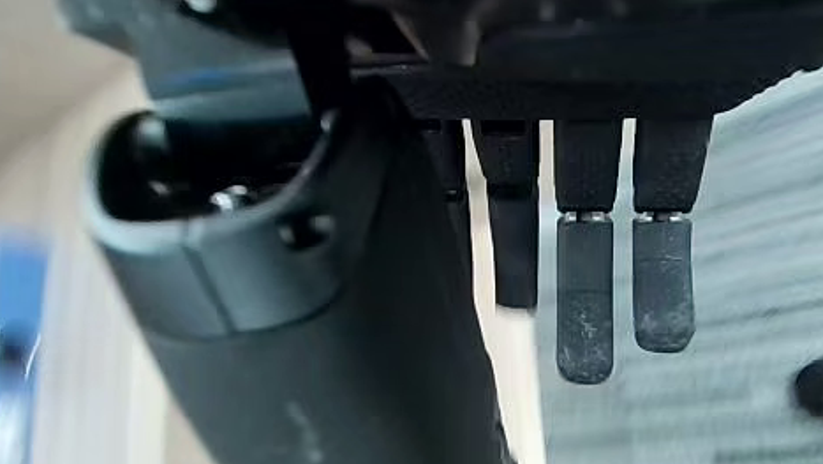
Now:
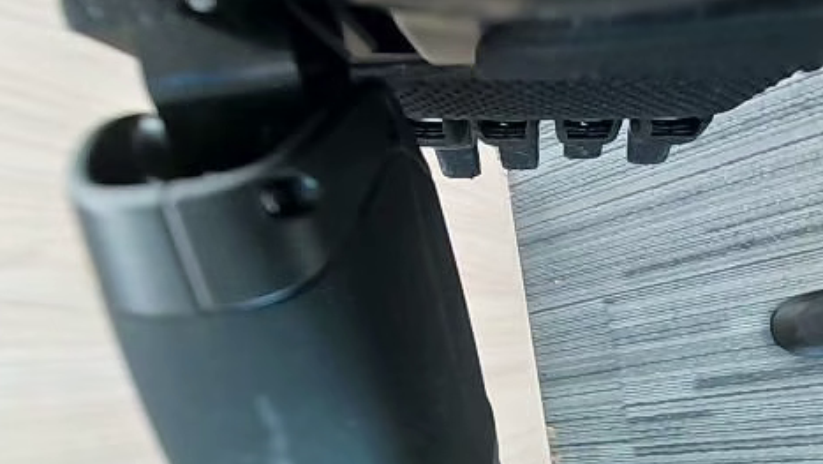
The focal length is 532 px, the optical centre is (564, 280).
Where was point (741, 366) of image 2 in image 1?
[763, 442]
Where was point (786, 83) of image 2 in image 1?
[809, 156]
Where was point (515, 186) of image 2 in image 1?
hidden
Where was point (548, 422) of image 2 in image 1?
out of view
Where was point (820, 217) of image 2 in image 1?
out of view
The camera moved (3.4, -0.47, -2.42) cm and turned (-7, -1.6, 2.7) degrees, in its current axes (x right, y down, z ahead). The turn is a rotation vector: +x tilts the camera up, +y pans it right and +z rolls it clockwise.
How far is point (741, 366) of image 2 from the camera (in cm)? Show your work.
Same point in image 1: (763, 442)
Lens distortion: small
Without the rotation = (763, 442) rotated by (7, 1.6, -2.7) degrees = (780, 365)
Parallax in x = 780 − 741 = 39 px
Pixels from centre = 780 − 564 = 216 px
Depth = (focal length × move right − pixels from centre × move ahead) / parallax = (532 × 3.4 − 216 × (-2.42)) / 39 = (1808.8 − (-522.72)) / 39 = 2331.52 / 39 = 59.8 cm
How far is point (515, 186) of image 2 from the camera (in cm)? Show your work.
Same point in image 1: hidden, so can't triangulate
Estimated depth ≈ 76.1 cm
